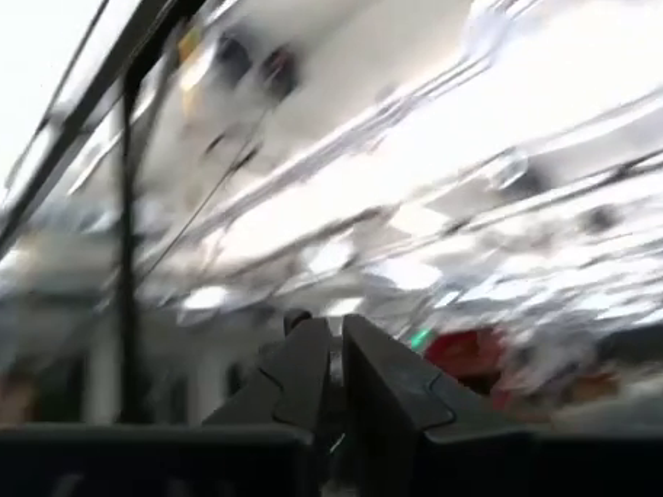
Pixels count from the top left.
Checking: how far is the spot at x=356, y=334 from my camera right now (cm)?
approx. 9.3 cm
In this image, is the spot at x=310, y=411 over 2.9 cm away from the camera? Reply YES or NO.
YES
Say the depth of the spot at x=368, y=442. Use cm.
approx. 8.3 cm
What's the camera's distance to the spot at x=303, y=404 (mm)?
approx. 65 mm
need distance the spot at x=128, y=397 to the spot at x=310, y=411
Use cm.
approx. 80.7 cm
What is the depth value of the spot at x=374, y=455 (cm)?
approx. 8.0 cm
